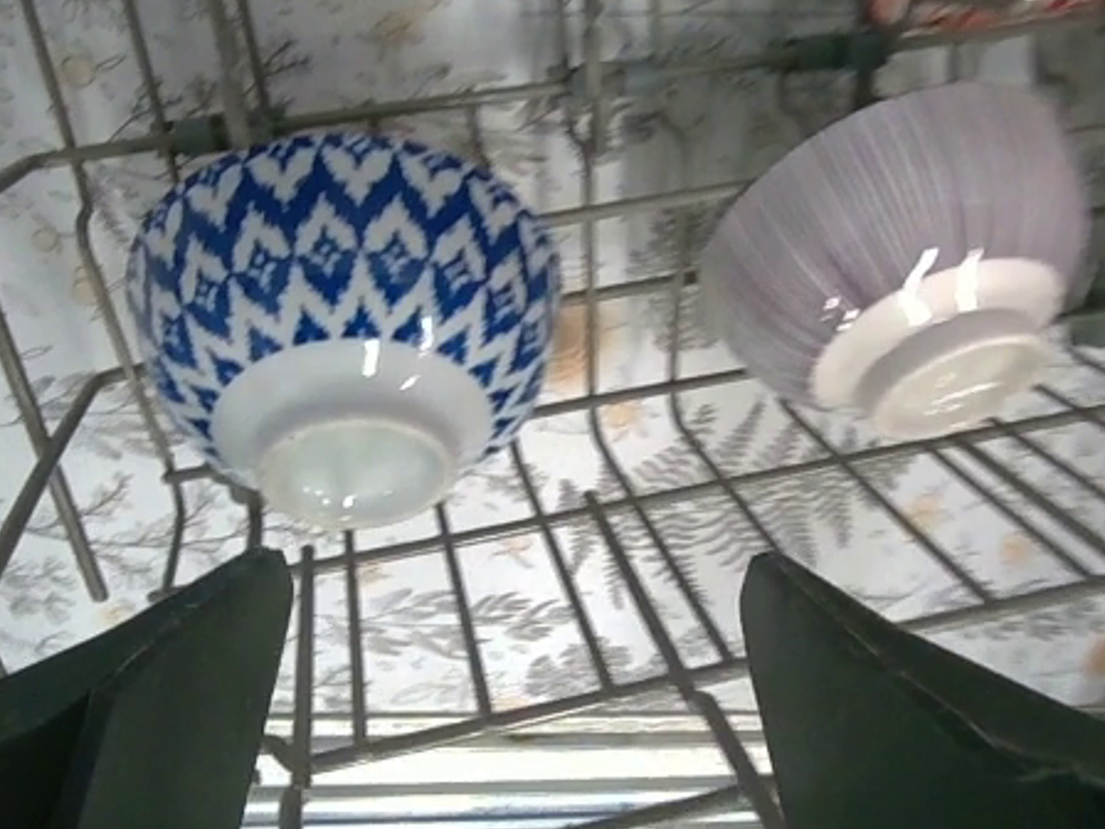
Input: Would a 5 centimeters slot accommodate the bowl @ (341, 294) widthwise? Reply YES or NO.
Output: NO
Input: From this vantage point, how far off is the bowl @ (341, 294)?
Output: Depth: 211 millimeters.
